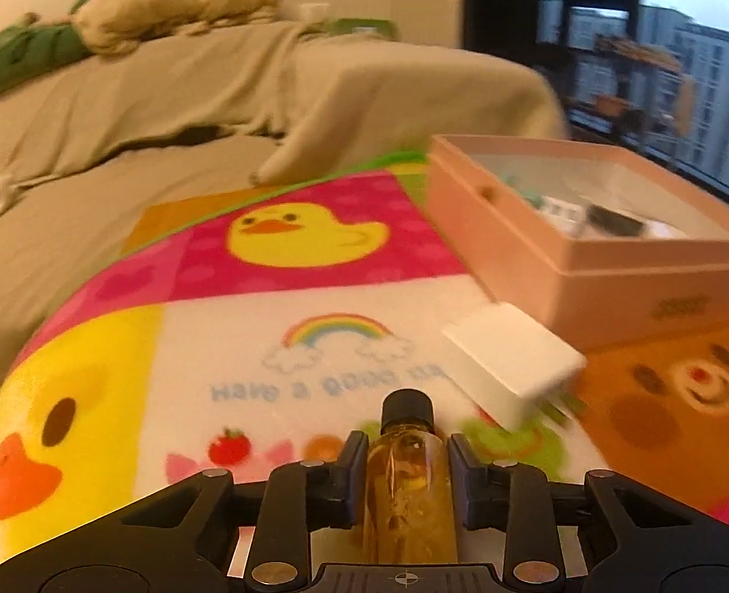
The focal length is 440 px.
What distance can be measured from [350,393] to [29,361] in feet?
0.700

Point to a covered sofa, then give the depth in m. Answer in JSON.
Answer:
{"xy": [107, 123], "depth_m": 0.855}

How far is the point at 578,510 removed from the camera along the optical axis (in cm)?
8.0

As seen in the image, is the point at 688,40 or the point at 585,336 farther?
the point at 688,40

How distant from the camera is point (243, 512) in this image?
8.5 cm

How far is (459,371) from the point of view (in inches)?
7.76

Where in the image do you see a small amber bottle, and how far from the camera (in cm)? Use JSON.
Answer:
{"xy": [407, 491], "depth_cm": 11.9}

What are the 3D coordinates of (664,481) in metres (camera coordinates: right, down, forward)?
(0.127, 0.077, 0.146)

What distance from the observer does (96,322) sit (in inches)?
9.56

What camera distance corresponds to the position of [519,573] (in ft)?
0.182

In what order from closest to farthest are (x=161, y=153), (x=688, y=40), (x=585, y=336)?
(x=585, y=336)
(x=161, y=153)
(x=688, y=40)

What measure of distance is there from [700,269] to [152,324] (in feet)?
1.037

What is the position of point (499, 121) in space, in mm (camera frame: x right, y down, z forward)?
(151, -205, 469)

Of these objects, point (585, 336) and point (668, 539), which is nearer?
point (668, 539)

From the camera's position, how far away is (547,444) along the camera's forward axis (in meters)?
0.170

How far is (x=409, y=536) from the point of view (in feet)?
0.357

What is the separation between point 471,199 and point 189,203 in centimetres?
29.4

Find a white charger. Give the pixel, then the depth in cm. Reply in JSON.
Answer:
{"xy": [513, 364], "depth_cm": 17.9}

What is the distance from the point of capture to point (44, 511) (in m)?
0.136

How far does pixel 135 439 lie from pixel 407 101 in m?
0.409
